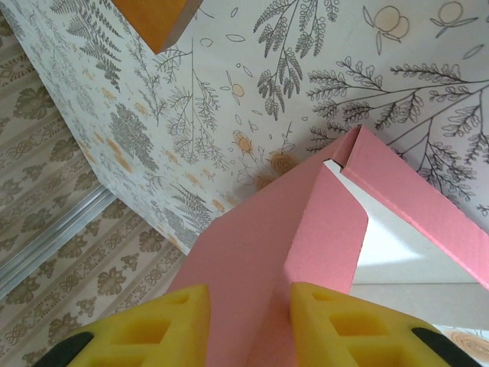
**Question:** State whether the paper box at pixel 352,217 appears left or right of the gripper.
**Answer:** Right

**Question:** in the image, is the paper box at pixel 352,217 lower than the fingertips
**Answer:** No

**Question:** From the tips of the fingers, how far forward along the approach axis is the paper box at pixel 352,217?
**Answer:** 41 millimetres

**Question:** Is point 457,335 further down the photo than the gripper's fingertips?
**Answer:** Yes

